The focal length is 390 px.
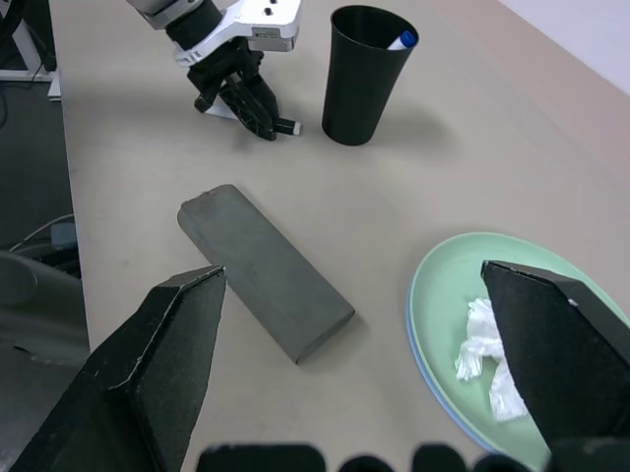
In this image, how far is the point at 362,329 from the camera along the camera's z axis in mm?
290

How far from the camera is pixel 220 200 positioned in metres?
0.320

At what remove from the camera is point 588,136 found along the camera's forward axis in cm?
50.5

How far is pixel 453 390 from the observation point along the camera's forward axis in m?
0.261

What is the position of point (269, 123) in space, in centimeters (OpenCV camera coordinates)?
(-4.2, -11.5, 38.9)

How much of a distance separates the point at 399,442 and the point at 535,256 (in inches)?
7.97

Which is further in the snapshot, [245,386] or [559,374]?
[245,386]

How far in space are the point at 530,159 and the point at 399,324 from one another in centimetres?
29.2

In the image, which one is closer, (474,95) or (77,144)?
(77,144)

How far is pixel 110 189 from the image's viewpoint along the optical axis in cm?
33.8

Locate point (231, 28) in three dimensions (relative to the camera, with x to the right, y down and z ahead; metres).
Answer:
(-0.066, -0.174, 0.318)

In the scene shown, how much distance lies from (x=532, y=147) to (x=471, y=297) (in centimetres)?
25.9

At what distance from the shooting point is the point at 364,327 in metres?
0.291

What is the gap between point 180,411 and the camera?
7.4cm

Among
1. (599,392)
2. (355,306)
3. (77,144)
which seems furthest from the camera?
(77,144)

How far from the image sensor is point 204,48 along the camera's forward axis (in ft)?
1.081

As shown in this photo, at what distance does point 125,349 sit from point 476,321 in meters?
0.285

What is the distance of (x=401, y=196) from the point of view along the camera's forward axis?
384 mm

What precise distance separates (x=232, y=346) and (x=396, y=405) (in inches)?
4.65

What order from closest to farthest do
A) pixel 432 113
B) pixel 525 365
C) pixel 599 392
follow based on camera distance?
1. pixel 599 392
2. pixel 525 365
3. pixel 432 113

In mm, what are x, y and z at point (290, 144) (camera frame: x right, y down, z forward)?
(-21, -98, 405)

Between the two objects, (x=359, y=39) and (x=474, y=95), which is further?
(x=474, y=95)

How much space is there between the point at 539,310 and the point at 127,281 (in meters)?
0.279
